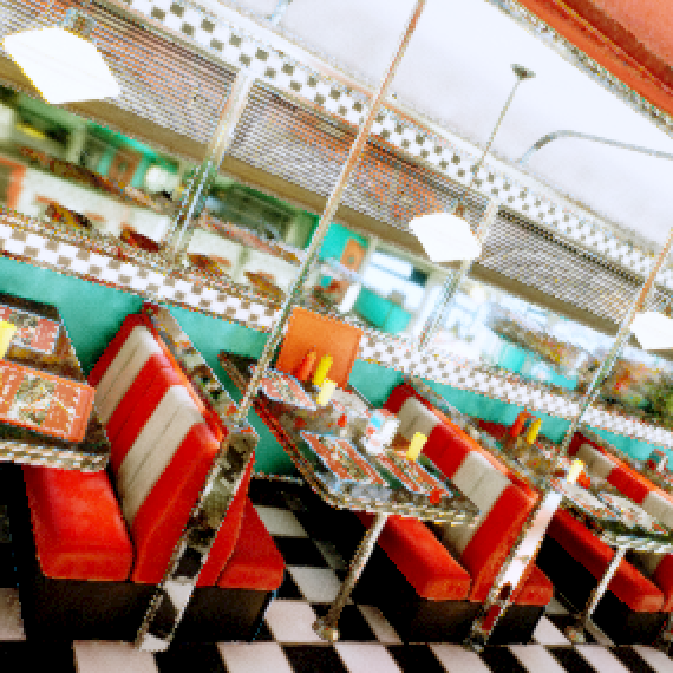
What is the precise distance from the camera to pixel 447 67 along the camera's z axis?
4.50 m

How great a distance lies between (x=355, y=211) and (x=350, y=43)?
102 cm

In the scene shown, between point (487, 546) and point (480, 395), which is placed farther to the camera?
point (480, 395)

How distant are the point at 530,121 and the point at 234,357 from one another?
2.47 m

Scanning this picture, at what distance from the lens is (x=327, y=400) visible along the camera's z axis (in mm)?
4637

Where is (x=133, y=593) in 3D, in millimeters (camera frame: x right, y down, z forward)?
(-855, 1109, 3357)

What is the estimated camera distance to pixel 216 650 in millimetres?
3594

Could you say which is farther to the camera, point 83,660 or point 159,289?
point 159,289

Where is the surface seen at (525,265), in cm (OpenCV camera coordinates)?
(148, -55, 574)

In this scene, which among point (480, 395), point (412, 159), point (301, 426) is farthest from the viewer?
point (480, 395)

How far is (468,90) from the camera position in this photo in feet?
15.4

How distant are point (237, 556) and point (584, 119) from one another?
3087mm

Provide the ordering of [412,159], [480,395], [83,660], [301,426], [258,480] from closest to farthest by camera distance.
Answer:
[83,660]
[301,426]
[412,159]
[258,480]
[480,395]

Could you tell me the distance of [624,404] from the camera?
6.89m

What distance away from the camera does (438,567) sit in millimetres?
4241

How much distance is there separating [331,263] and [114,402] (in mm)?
1681

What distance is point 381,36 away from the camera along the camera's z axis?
4322mm

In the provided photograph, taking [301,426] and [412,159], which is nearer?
[301,426]

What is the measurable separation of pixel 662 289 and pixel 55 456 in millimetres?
5350

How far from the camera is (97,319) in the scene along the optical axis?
4497 millimetres

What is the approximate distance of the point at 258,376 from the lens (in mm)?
3236

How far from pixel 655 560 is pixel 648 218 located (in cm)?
268

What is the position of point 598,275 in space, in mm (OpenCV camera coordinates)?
(2206, -512, 6116)
